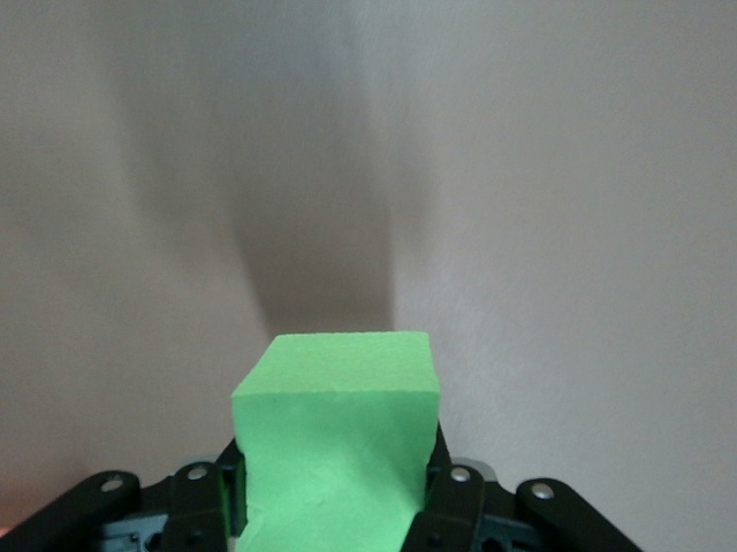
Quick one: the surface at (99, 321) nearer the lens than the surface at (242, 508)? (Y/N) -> N
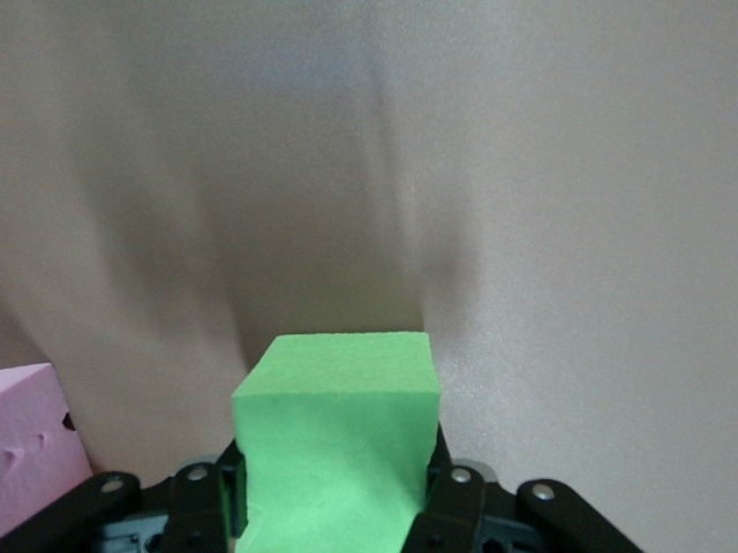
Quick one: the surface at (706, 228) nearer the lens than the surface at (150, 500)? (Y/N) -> N
